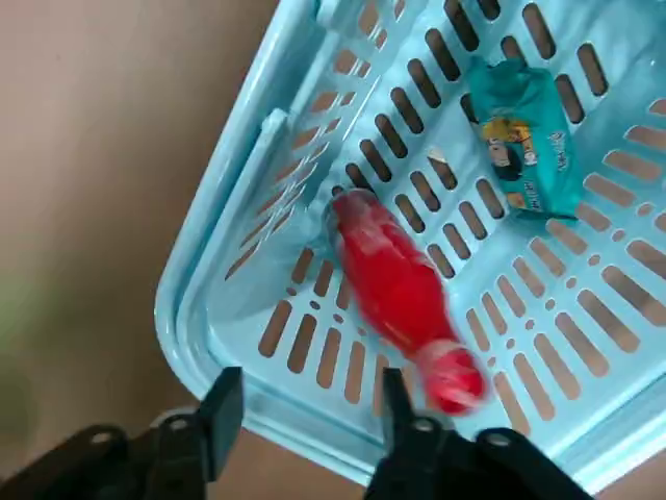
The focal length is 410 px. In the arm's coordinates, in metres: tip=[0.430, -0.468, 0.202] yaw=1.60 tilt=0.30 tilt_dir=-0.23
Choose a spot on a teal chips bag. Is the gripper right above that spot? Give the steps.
Teal chips bag: pixel (516, 104)
Where the gripper would land: (340, 250)
Offset right in the picture ~ 0.111 m
Offset up in the picture ~ 0.092 m
Picture right, in the arm's axes = (cos(yaw), sin(yaw)) = (cos(1.60), sin(1.60)) = (-0.029, 1.000)
Picture up, in the arm's axes = (-sin(yaw), cos(yaw)) = (-1.000, -0.029)
Move = offset right * picture right + offset up * picture up = 0.111 * (-0.029, 1.000) + 0.092 * (-1.000, -0.029) = (-0.095, 0.108) m
Target = tip + move = (0.430, -0.468) + (-0.095, 0.108) = (0.335, -0.360) m
Distance to move = sqrt((-0.095)**2 + 0.108**2) = 0.144 m
Lined up (within 0.02 m)? 0.144 >= 0.02, so no
